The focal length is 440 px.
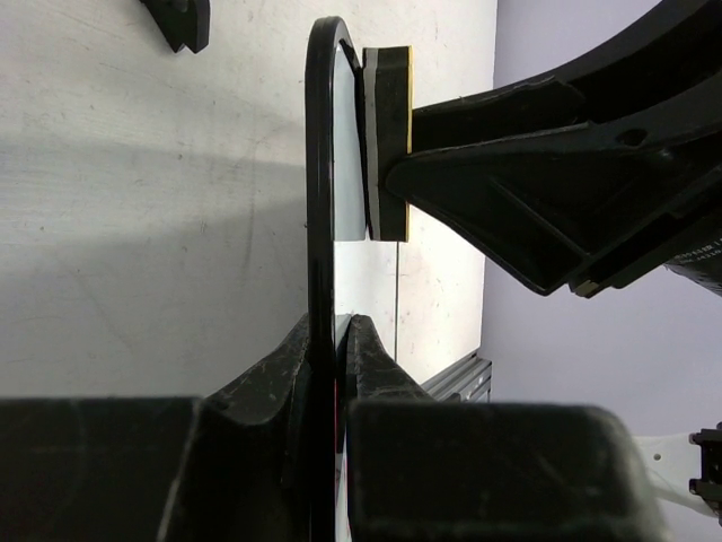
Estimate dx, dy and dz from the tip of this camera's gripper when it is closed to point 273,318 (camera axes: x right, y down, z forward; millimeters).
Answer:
(-56, 17, 197)

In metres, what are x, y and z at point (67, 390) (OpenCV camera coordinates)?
(-0.144, 0.058, 0.221)

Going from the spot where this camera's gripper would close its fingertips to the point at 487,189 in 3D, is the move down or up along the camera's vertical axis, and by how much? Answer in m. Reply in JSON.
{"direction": "up", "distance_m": 0.048}

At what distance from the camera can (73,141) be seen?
216 millimetres

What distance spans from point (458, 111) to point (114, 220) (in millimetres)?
184

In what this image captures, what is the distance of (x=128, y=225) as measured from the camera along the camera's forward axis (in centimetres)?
24.2

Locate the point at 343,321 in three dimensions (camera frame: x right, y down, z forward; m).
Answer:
(-0.002, 0.012, 0.118)

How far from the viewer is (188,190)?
0.897ft

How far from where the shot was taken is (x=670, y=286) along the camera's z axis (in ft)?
2.388

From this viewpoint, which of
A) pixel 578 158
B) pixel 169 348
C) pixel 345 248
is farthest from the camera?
pixel 169 348

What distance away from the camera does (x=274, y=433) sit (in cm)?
5.8

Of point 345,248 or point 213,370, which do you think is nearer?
point 345,248

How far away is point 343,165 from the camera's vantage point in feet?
0.379

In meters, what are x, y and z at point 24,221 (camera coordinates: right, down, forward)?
(-0.150, -0.024, 0.200)

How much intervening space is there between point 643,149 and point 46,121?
245mm

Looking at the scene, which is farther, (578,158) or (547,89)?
(547,89)

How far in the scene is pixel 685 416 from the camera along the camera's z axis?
0.726 m

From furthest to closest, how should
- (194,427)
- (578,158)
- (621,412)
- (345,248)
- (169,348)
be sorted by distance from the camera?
(621,412) > (169,348) > (578,158) > (345,248) > (194,427)

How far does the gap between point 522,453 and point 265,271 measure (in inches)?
12.36

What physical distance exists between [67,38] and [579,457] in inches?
10.52

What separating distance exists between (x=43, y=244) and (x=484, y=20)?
764 millimetres

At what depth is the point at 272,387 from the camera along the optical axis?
85 mm

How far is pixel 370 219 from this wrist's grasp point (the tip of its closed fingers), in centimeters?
5.0

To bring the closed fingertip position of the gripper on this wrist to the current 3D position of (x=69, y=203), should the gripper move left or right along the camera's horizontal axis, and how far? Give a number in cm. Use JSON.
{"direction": "left", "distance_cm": 13.4}

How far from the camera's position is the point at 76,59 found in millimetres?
214

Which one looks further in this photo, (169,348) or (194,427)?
(169,348)

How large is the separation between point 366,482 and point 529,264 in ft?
0.535
